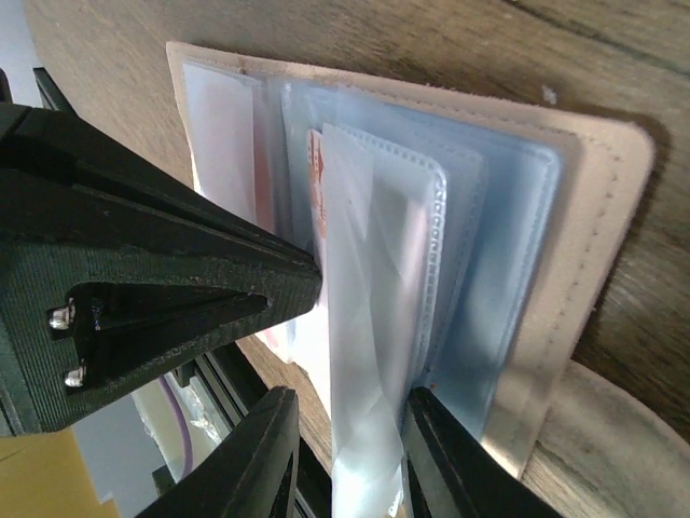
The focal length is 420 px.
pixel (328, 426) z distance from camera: 0.16 metres.
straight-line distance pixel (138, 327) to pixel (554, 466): 0.11 metres.
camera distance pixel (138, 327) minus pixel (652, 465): 0.05 metres.
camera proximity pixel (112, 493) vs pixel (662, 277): Pixel (662, 277).
